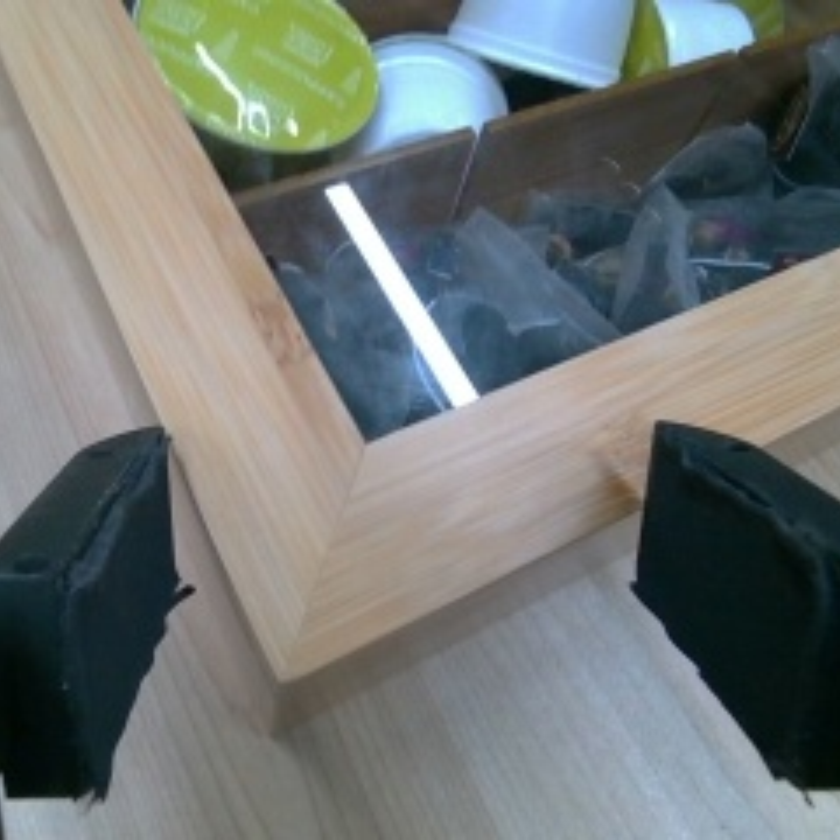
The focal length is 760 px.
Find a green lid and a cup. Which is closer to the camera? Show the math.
Green lid: pixel (267, 68), depth ≈ 15.8 cm
Cup: pixel (558, 40), depth ≈ 18.1 cm
Comparison: 15.8 < 18.1
Closer to the camera: green lid
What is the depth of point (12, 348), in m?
0.20
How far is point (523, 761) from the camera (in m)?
0.17
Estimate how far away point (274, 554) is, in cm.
10.6
